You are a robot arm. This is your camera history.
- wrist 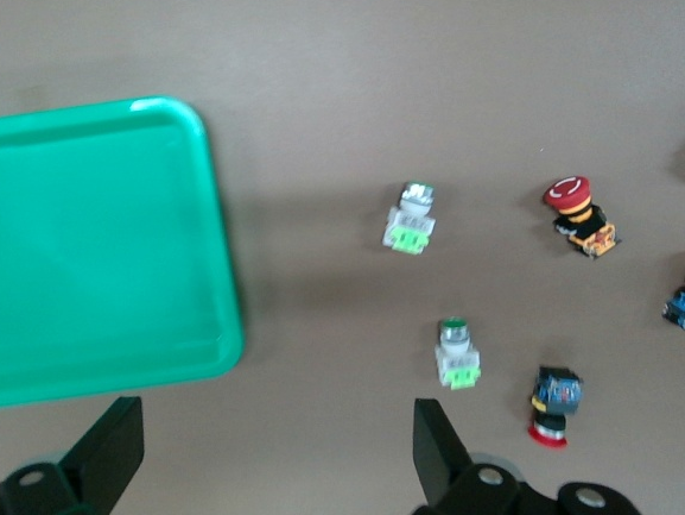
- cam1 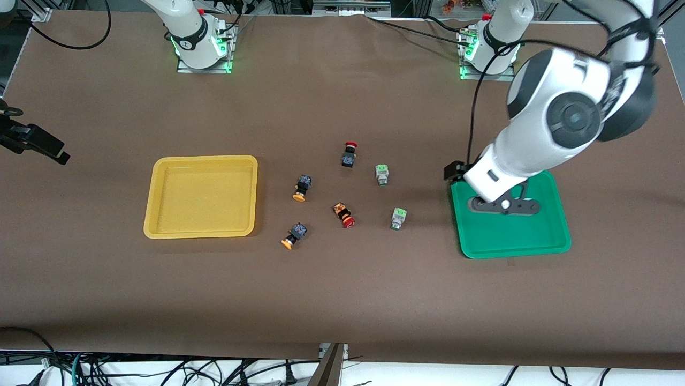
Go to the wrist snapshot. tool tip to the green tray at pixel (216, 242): 26.3 cm
